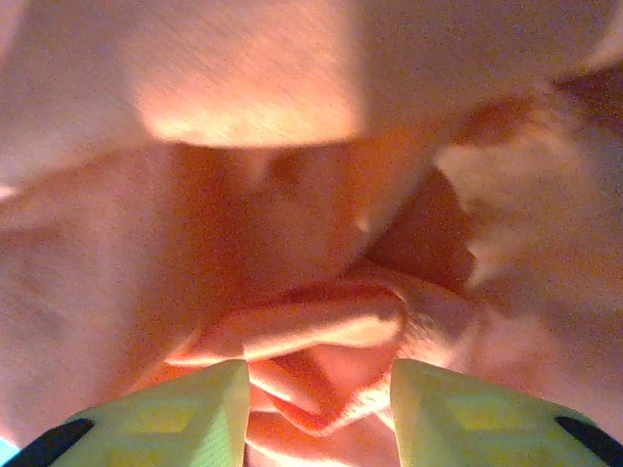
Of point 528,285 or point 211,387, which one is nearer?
point 211,387

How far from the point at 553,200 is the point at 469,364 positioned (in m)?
0.051

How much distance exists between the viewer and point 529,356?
11.0 centimetres

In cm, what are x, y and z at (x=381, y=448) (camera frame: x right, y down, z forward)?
(2.5, 7.7, 13.5)

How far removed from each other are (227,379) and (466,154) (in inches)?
3.17

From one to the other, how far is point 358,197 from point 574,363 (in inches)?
3.10

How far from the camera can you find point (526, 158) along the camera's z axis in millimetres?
97

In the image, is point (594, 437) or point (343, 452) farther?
point (343, 452)

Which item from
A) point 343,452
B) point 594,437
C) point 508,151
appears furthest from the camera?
point 343,452

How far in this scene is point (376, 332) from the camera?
0.098m

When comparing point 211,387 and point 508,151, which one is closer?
point 211,387

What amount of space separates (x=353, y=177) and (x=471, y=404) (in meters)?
0.058

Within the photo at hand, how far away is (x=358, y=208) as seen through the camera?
10.0cm

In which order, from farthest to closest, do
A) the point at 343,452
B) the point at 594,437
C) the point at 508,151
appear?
the point at 343,452 → the point at 508,151 → the point at 594,437

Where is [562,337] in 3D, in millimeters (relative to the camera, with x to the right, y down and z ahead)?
(71, 30, 107)

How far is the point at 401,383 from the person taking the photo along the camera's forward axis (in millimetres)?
82

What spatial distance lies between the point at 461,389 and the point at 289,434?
0.284 ft

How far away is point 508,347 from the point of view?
0.111m

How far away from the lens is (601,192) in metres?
0.093

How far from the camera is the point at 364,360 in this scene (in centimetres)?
10.8

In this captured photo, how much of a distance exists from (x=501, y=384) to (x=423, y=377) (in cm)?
4.7

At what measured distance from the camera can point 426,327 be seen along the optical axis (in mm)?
100

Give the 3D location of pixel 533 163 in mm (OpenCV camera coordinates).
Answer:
(57, -18, 97)
